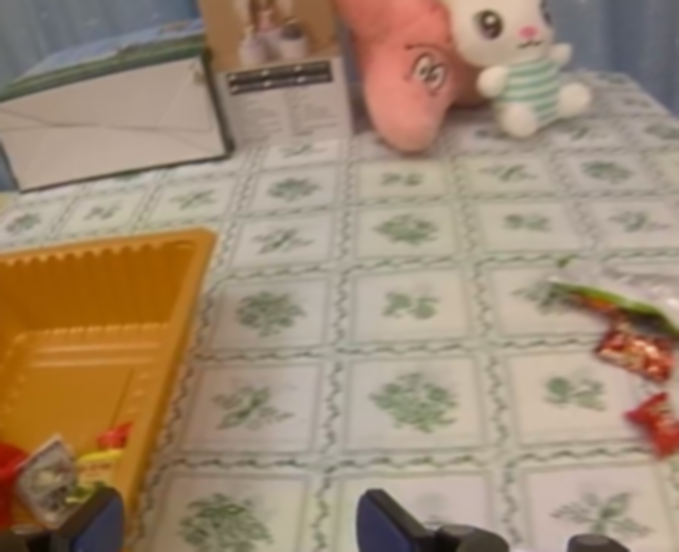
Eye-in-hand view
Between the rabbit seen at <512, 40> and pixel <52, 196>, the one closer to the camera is the rabbit seen at <512, 40>.
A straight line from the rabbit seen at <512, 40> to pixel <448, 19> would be seven centimetres long.
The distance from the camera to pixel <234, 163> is sixty-five centimetres.
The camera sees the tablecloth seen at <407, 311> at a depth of forty-three centimetres.
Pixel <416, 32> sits sixty-one centimetres from the camera.
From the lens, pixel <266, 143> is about sixty-seven centimetres away.
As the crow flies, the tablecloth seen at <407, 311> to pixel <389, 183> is eighteen centimetres.
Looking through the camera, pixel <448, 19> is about sixty centimetres away.
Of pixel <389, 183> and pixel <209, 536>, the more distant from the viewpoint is pixel <389, 183>.
